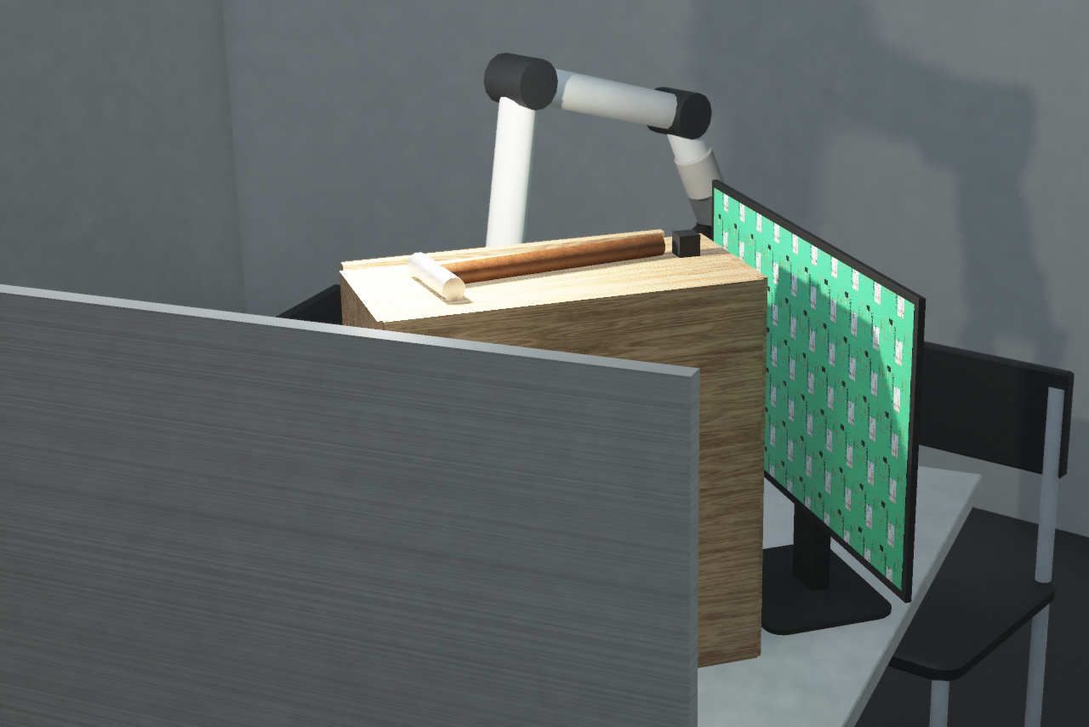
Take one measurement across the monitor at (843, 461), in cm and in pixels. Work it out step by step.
Actual size ≈ 47.8 cm
Edges: (814, 235), (864, 621)
Size in pixels = √((864 - 814)² + (621 - 235)²) = 389 px
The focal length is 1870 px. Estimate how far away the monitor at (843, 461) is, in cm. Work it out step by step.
Depth = focal length × actual size / size in pixels = 1870 × 47.8 / 389 = 229.8 cm
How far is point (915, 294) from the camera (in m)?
1.966
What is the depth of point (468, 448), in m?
1.483
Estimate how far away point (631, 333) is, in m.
2.018
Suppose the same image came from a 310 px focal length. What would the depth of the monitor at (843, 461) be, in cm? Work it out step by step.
Depth = focal length × actual size / size in pixels = 310 × 47.8 / 389 = 38.1 cm
